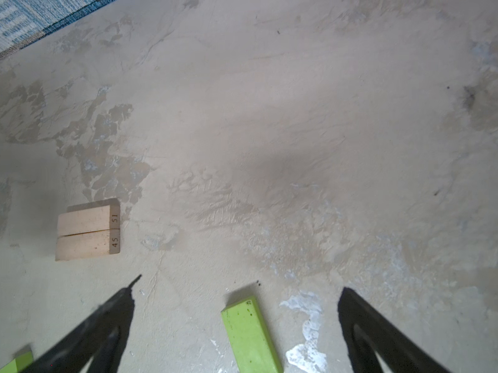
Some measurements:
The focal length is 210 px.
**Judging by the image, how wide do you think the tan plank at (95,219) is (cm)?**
2.4 centimeters

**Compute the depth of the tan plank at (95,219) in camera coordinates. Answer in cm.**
23.3 centimeters

